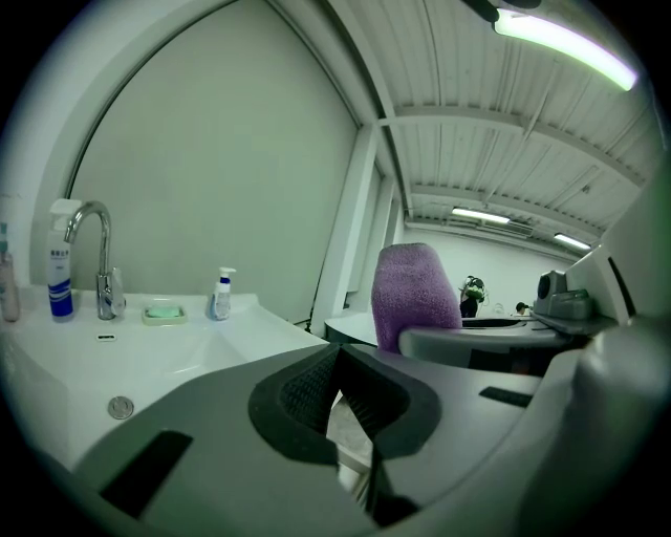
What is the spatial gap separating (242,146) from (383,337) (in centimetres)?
89.2

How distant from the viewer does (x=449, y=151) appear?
165.4cm

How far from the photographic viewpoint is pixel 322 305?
1.386 m

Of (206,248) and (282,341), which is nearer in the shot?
(282,341)

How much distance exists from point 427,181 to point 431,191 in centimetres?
19.6

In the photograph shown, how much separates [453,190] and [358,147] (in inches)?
86.34

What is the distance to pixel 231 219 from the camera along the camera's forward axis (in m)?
0.630

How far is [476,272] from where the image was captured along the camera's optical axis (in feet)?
10.626

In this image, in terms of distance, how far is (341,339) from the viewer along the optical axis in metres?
0.840

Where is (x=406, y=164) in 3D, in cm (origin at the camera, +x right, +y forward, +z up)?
(104.0, 202.9, 154.7)

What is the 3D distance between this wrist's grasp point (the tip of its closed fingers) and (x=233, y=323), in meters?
0.473

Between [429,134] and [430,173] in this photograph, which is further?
[430,173]

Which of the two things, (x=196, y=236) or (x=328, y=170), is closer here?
(x=196, y=236)

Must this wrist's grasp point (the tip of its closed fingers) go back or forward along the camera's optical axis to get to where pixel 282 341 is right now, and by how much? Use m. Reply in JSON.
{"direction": "forward", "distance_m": 0.295}

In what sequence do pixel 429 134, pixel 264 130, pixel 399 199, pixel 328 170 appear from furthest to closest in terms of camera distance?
pixel 399 199
pixel 429 134
pixel 328 170
pixel 264 130

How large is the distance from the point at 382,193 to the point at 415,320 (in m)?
2.549

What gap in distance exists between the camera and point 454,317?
0.308 ft

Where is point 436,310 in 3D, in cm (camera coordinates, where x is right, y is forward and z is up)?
(7.1, 10.0, -3.2)

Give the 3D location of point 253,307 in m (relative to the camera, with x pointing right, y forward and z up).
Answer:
(-0.325, 0.562, -0.159)

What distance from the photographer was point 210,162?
47.0 cm

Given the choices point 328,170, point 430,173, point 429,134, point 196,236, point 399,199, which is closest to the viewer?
point 196,236

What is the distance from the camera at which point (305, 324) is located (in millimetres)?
1345

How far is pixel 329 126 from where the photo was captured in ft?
3.316

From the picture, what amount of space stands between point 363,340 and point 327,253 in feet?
2.814

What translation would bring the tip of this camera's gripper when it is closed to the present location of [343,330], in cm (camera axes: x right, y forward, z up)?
(2.7, 73.0, -30.2)

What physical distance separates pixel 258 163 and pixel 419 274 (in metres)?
0.881

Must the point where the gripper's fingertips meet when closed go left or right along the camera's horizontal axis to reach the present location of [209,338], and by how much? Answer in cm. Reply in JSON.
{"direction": "left", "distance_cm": 36.2}
